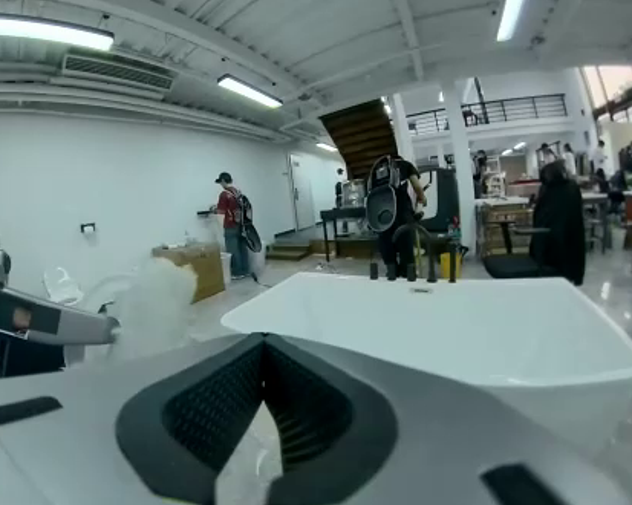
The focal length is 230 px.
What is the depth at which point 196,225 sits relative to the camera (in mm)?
3183

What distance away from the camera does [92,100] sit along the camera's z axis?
141.8 cm

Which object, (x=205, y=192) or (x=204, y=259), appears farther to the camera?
(x=205, y=192)

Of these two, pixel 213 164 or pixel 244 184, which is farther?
pixel 244 184

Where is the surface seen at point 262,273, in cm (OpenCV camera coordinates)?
(-79.6, 32.2, 343.8)

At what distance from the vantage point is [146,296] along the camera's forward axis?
0.559 ft

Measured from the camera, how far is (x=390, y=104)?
12.105 feet

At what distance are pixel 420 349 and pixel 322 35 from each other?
2907 millimetres

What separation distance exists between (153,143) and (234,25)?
190.8 centimetres

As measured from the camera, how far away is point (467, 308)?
1.02 metres

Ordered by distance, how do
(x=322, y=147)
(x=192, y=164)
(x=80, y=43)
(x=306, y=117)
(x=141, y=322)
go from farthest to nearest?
(x=322, y=147) → (x=306, y=117) → (x=192, y=164) → (x=80, y=43) → (x=141, y=322)

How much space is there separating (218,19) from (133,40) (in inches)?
34.53

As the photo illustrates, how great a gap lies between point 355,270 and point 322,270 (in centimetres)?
46.8

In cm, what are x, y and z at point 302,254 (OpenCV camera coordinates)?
(-23.4, 4.2, 404.8)

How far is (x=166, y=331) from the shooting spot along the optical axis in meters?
0.17

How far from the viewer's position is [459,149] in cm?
291.3

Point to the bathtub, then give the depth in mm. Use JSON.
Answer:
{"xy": [459, 326], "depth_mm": 1026}

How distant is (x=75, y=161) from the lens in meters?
1.59
